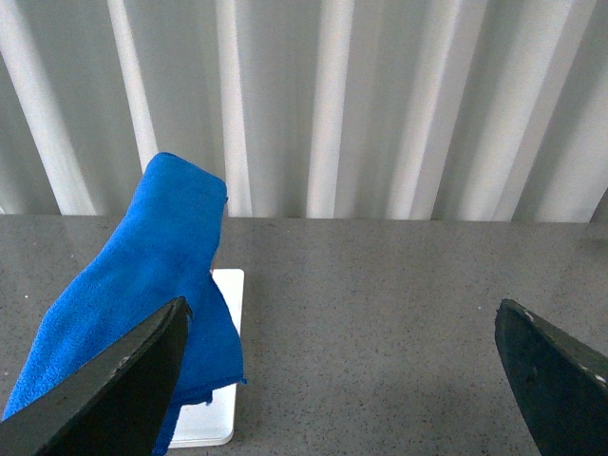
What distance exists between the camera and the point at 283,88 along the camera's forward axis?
59.1 centimetres

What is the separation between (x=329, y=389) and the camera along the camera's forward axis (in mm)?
396

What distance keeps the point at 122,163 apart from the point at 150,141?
10.6cm

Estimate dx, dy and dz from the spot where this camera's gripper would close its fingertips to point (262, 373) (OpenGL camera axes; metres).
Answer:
(-0.054, -0.130, -0.308)

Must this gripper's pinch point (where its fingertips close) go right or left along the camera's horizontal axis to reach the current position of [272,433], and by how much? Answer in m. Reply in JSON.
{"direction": "left", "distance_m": 0.039}

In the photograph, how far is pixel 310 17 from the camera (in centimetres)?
53.2

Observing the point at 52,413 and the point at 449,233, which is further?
the point at 449,233

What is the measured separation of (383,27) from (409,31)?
4.4 centimetres

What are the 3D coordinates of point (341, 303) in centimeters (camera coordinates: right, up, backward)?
(5.1, -9.4, -51.2)

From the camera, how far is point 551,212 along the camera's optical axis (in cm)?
75.5

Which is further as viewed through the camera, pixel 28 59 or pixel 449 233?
pixel 449 233

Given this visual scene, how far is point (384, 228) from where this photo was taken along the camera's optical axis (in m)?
0.69

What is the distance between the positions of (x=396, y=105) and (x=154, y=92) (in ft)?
1.25

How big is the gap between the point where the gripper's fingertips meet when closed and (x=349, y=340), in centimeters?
37.3

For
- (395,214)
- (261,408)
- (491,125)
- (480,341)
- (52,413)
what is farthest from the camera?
(395,214)

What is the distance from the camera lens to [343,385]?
0.40 metres

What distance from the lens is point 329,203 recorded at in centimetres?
68.8

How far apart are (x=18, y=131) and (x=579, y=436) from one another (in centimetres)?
78.7

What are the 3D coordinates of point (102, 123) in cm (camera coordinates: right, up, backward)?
(-33.4, 18.2, -62.2)

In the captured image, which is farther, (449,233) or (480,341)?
(449,233)

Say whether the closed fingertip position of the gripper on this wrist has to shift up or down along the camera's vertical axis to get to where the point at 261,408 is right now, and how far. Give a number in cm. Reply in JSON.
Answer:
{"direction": "down", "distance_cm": 15.3}

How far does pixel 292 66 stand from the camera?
1.893ft

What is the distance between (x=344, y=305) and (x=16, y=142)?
1.991 ft

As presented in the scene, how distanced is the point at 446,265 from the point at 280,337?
30.0cm

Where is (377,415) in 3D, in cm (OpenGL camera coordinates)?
(7.3, -18.1, -37.5)

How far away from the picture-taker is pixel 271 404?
37.9 cm

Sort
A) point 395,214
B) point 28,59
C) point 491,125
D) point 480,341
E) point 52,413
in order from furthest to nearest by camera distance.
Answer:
point 395,214
point 491,125
point 28,59
point 480,341
point 52,413
